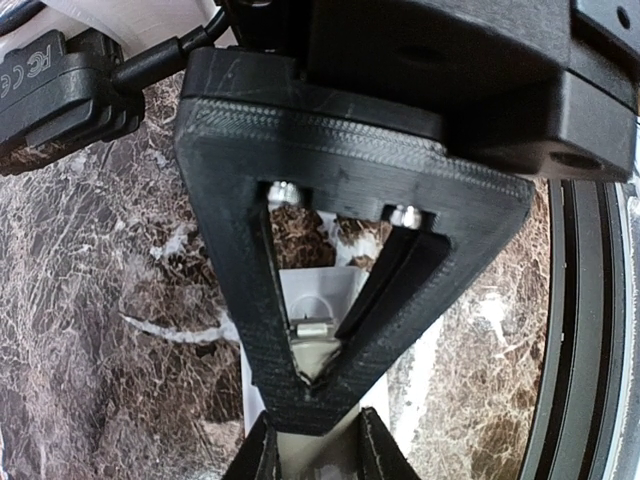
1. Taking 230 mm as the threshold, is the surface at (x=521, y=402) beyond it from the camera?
no
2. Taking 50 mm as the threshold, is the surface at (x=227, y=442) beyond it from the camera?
yes
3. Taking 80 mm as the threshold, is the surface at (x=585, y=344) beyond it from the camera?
yes
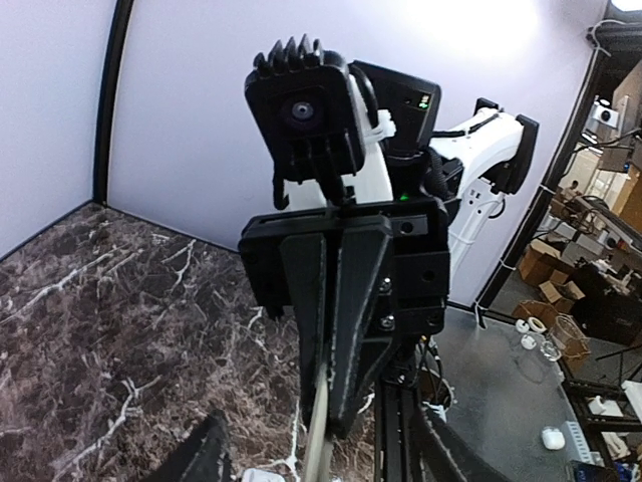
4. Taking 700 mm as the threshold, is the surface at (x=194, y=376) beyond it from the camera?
no
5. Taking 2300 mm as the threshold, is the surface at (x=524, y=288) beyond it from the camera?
yes
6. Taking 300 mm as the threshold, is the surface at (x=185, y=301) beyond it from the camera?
yes
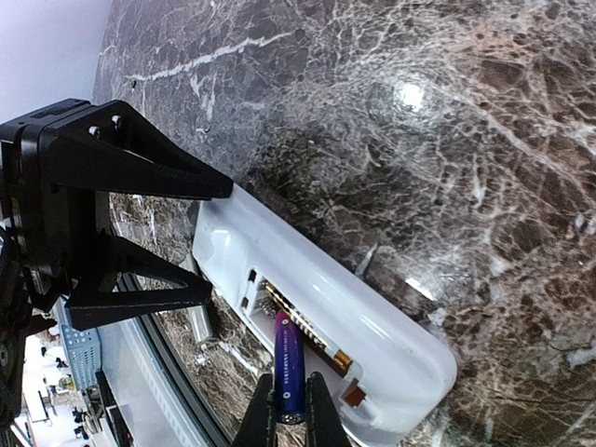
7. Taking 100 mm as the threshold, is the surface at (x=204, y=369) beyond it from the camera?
yes
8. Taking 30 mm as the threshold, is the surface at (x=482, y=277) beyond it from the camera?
yes
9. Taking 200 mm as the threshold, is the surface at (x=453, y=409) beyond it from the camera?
no
